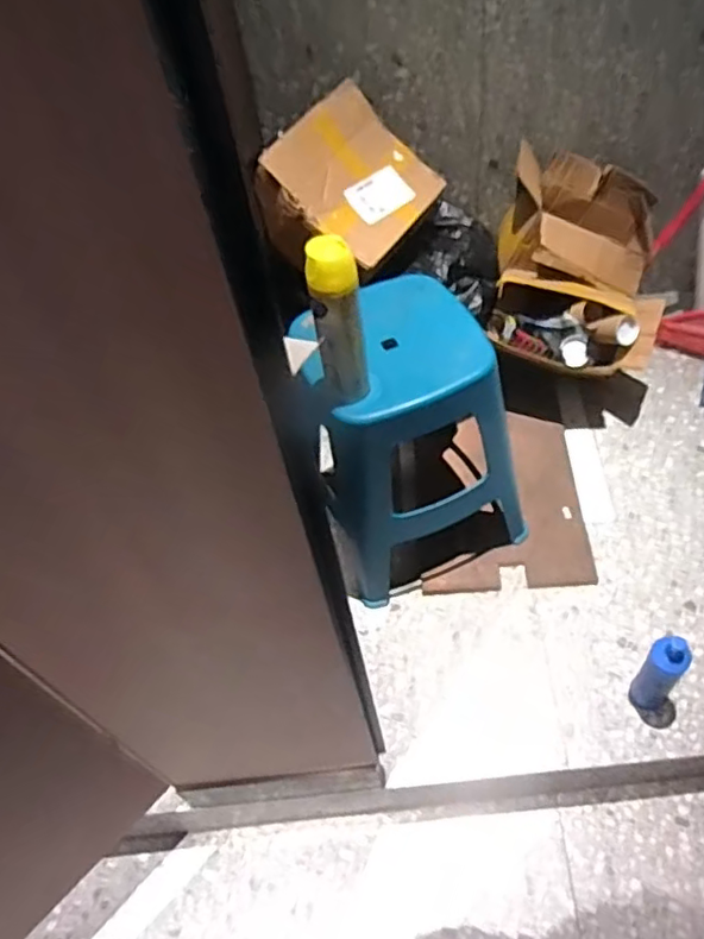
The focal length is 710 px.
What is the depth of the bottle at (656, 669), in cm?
113.0
